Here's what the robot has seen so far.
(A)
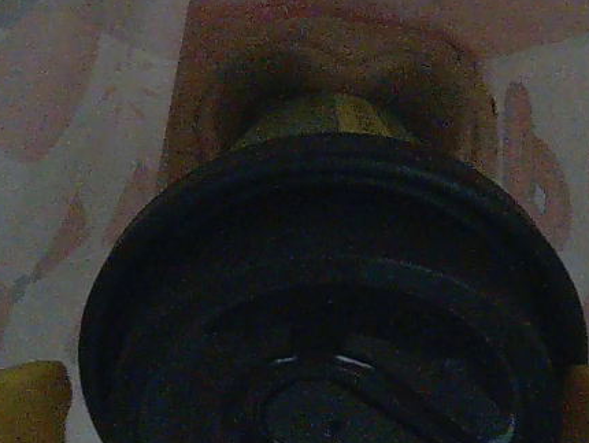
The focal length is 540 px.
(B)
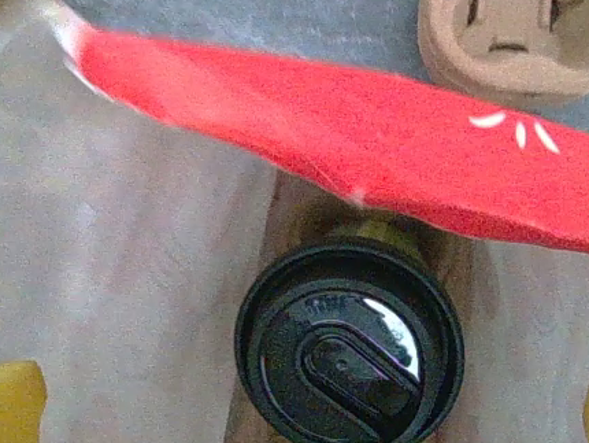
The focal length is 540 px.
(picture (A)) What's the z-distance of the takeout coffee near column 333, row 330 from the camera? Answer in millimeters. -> 79
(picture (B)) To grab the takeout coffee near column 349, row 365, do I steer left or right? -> right
